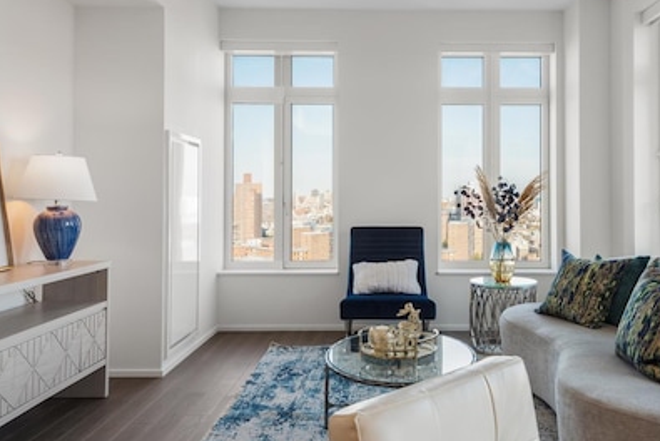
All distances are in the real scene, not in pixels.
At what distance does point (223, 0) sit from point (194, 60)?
0.72m

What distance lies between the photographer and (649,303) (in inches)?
92.8

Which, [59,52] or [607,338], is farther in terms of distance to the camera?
[59,52]

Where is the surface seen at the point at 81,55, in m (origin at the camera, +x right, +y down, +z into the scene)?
(-1.63, -1.09, 3.89)

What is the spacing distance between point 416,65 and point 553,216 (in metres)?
1.77

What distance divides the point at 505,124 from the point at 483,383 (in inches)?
171

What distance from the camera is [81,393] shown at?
3.61m

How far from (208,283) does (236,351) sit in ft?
2.23

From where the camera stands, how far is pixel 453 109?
16.3 feet

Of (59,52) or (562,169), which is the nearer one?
(59,52)

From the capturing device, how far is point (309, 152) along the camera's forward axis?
5.11 m

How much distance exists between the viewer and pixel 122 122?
3.88 meters

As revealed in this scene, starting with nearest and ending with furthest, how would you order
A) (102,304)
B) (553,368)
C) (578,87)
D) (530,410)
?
1. (530,410)
2. (553,368)
3. (102,304)
4. (578,87)

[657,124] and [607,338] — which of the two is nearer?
[607,338]

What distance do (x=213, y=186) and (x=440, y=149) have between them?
77.5 inches

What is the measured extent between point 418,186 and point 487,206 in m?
0.71

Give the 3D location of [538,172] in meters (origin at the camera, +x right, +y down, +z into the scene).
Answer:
(1.88, -0.43, 4.94)

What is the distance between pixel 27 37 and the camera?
3.42 metres

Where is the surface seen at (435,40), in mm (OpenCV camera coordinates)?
(920, -1565, 4806)

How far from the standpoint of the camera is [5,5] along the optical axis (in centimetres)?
323

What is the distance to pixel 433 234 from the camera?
16.1 ft

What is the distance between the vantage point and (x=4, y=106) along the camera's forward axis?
3264mm

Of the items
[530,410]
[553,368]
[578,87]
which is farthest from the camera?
[578,87]
